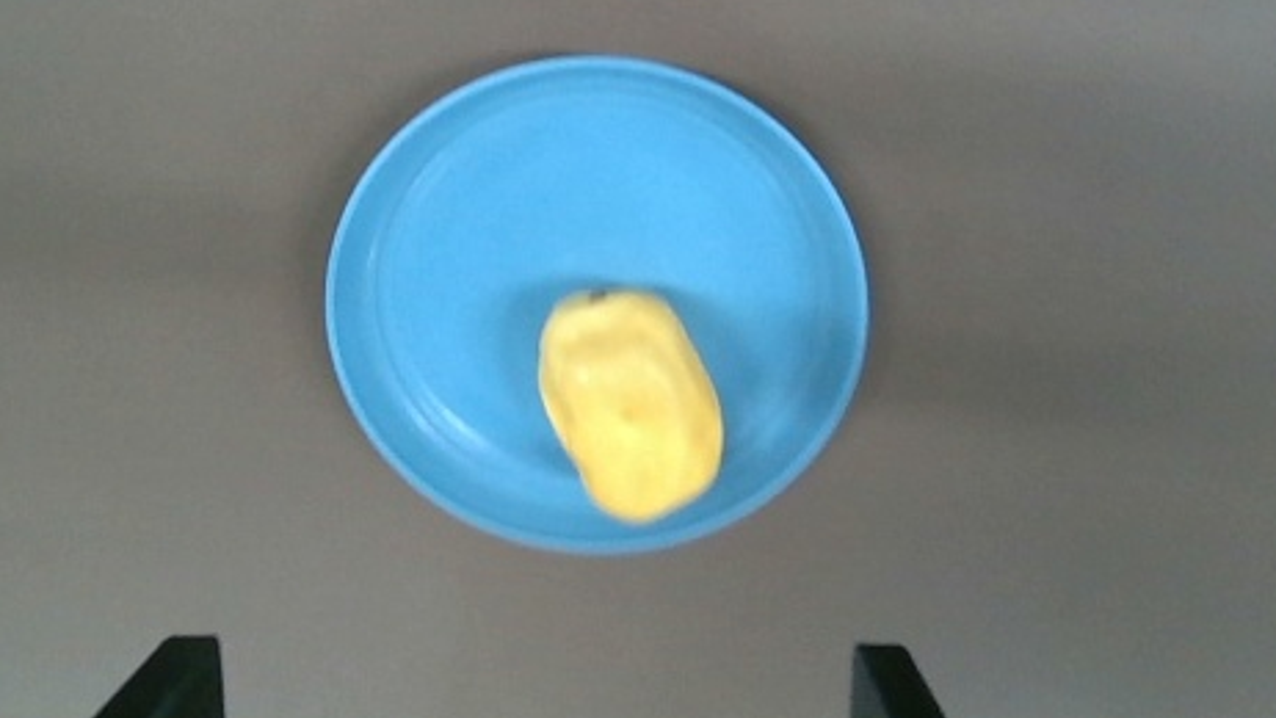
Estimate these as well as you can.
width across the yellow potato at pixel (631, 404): 5.7 cm
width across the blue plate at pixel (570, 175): 19.7 cm
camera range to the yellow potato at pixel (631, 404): 37.3 cm
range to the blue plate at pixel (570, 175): 39.0 cm
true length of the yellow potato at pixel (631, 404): 8.5 cm
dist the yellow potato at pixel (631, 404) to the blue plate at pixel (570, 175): 8.6 cm
